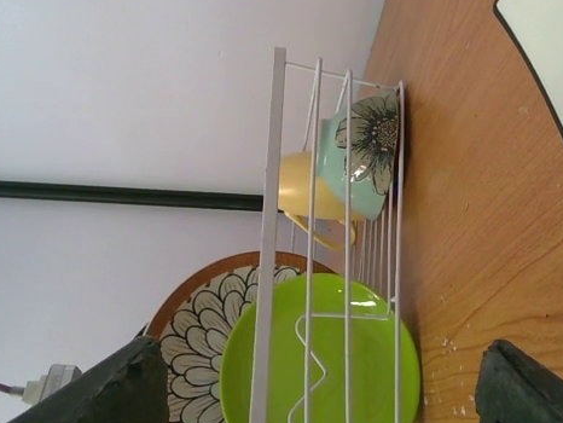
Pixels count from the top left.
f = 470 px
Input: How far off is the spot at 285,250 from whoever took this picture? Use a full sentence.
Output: The distance between the lens and the spot at 285,250 is 103.2cm.
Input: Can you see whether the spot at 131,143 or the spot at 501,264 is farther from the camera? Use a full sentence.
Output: Of the spot at 131,143 and the spot at 501,264, the more distant from the viewpoint is the spot at 131,143.
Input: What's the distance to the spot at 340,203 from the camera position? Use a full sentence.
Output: Looking through the camera, the spot at 340,203 is about 47.5cm away.
